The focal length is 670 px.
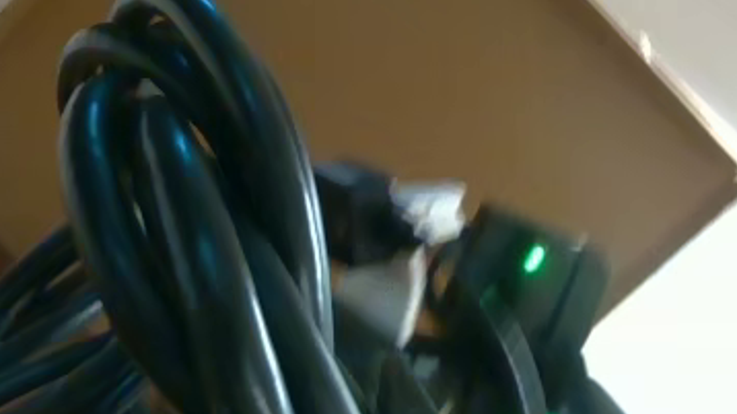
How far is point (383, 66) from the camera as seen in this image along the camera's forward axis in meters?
0.887

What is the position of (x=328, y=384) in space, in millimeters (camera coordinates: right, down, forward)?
(-5, 20, 77)

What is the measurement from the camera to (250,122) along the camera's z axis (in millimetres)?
85

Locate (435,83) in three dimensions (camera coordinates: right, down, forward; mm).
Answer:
(89, -166, 889)

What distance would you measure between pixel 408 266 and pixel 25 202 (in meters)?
0.798

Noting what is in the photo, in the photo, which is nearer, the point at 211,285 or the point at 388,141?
the point at 211,285

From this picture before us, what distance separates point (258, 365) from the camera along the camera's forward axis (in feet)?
0.242

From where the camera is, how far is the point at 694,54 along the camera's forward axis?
6.846 feet

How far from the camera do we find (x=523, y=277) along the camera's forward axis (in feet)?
1.075

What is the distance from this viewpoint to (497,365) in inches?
12.93

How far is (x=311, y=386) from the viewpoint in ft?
0.249

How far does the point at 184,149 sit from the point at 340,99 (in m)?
0.824

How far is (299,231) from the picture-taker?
0.275ft

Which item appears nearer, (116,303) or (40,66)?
(116,303)

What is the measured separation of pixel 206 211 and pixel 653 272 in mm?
937

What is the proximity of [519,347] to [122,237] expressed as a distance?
0.274 meters

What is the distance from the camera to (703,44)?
2.080m

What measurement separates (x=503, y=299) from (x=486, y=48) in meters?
0.614

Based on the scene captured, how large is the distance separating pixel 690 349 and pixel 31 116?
216.8 centimetres

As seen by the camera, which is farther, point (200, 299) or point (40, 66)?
point (40, 66)

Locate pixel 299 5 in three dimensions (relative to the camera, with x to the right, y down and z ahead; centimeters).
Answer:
(-9.3, -27.1, 87.7)
